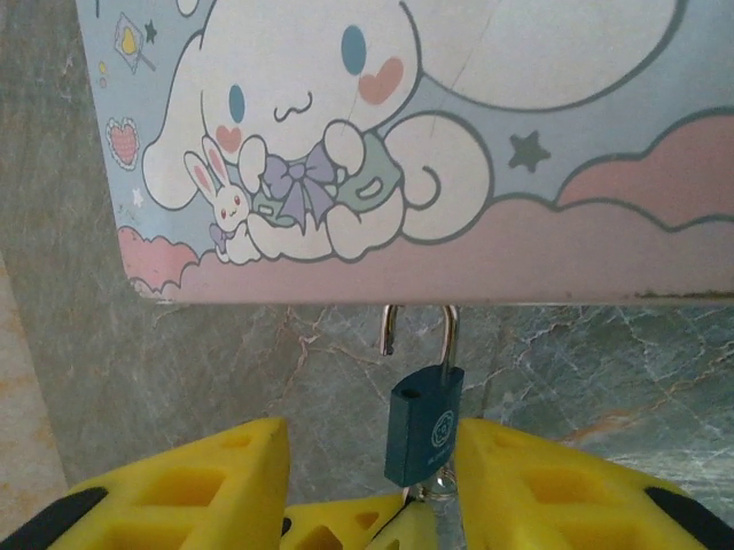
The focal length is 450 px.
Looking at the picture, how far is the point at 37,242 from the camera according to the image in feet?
1.397

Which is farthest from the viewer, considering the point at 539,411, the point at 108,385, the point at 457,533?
the point at 108,385

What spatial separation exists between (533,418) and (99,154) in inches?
12.80

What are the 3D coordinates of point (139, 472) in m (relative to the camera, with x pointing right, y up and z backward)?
(-0.034, -0.030, -0.065)

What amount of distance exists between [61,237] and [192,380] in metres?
0.211

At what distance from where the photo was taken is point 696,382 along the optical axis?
118mm

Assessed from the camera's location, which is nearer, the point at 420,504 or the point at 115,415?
the point at 420,504

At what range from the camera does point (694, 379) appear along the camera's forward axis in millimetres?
118

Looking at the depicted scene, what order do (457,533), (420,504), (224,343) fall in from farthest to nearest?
(224,343) > (457,533) > (420,504)

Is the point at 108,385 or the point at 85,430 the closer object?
the point at 108,385

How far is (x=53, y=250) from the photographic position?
1.319ft

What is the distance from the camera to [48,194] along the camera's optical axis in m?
0.386

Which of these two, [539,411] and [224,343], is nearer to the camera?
[539,411]

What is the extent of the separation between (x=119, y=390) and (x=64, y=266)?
4.93 inches

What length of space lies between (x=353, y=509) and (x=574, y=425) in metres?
0.072

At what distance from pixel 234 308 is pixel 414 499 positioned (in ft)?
0.501

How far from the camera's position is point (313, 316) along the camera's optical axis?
0.669ft

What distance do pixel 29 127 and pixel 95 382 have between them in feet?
0.761

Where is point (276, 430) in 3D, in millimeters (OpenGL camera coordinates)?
(-17, -29, -80)

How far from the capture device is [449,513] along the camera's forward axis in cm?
17.4

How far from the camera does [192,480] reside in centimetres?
6.8

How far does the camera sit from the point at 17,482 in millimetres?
533

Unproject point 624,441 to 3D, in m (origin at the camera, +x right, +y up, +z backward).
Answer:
(0.075, -0.050, -0.131)
